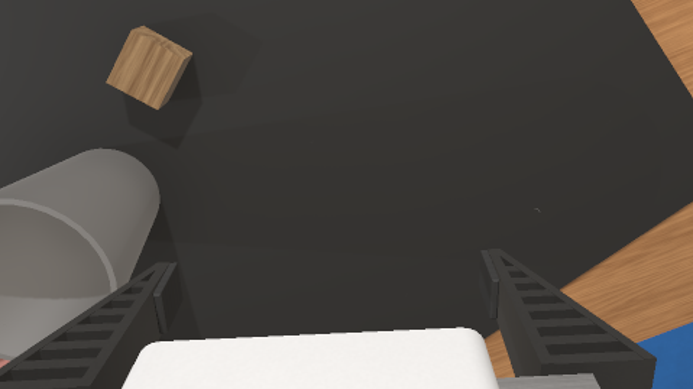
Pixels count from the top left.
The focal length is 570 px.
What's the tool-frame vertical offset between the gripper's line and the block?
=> 18 mm up
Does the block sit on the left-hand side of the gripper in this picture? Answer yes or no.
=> Yes
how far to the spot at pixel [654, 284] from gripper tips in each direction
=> 218 mm right, 148 mm down, 202 mm forward
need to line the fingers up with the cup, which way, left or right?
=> Left
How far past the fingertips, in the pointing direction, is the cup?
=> 171 mm
